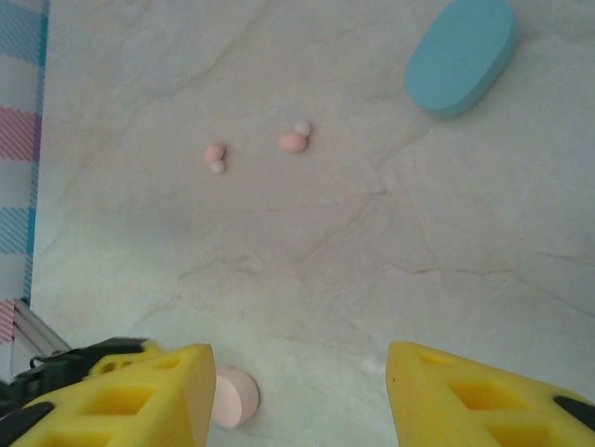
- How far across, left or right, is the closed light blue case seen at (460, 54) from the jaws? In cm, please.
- Maybe 8.2 cm right.
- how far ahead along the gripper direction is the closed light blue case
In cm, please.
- Looks like 13.3 cm.
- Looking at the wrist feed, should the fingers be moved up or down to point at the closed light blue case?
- The answer is up.
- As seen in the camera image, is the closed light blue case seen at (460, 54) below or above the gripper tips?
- In the camera image, the closed light blue case seen at (460, 54) is above the gripper tips.
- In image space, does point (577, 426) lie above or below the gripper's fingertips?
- Point (577, 426) appears below the gripper's fingertips in the picture.
